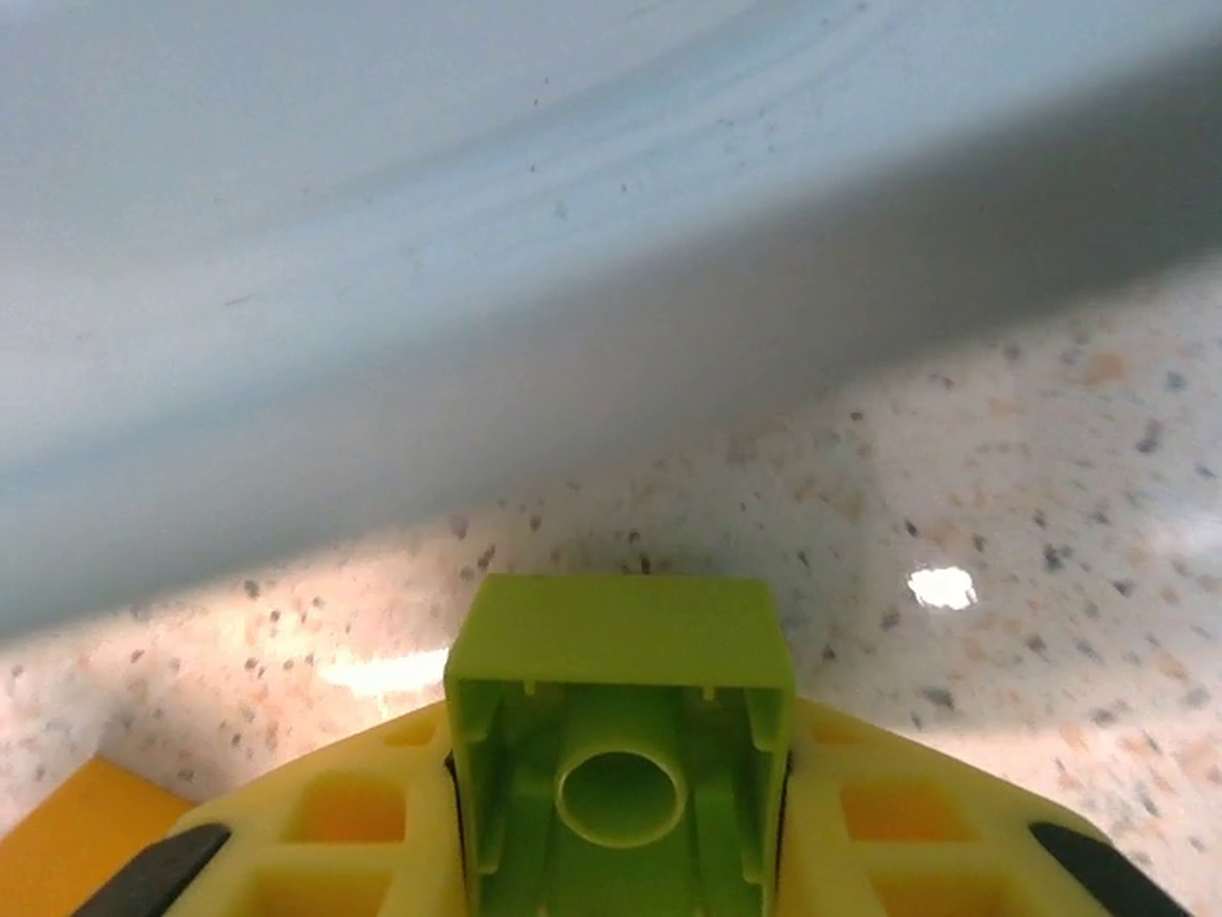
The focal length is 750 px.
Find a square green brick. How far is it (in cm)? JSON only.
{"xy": [621, 705], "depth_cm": 7.6}
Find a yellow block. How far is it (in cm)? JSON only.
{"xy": [107, 812], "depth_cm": 10.6}
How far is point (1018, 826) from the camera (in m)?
0.061
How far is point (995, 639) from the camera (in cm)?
9.3
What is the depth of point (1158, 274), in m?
0.079
